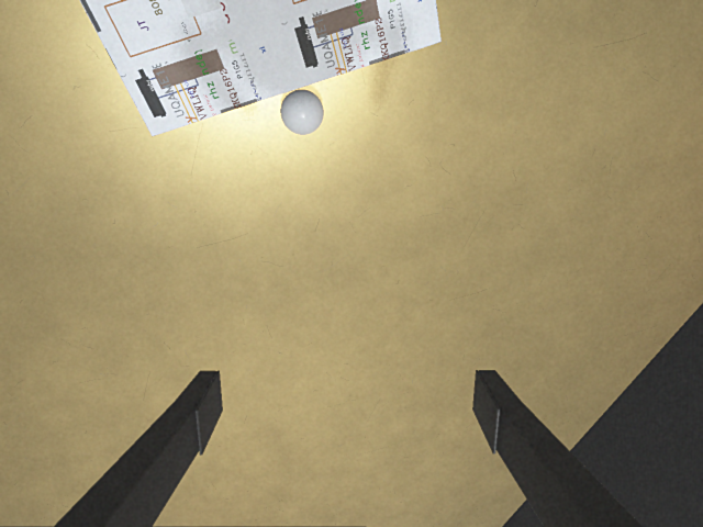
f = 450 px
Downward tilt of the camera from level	55 deg
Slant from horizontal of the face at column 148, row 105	0 deg
